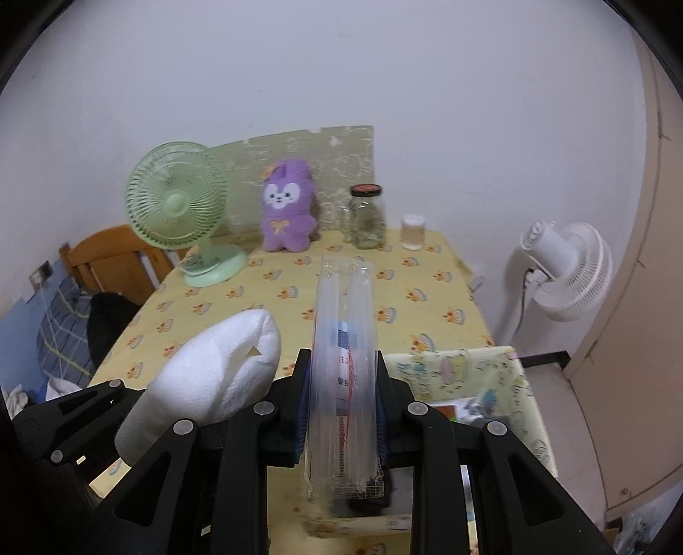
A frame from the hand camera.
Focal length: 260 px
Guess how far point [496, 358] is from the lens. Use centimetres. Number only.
23
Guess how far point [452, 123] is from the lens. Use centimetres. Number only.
50
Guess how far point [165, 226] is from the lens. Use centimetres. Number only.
40
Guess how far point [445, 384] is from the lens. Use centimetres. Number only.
24
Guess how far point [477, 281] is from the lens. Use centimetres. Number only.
75
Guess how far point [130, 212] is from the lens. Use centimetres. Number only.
36
